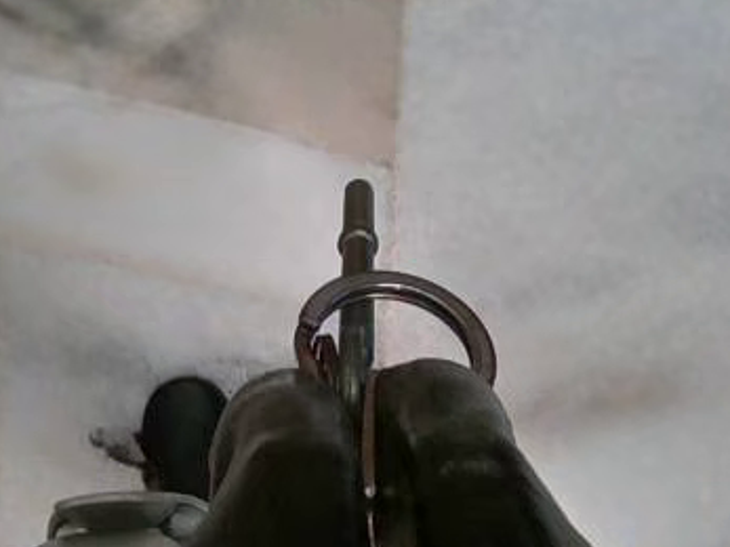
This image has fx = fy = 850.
### So how far away from us is the floor located at (613,173) in this picture? Use centimetres.
68.4 cm

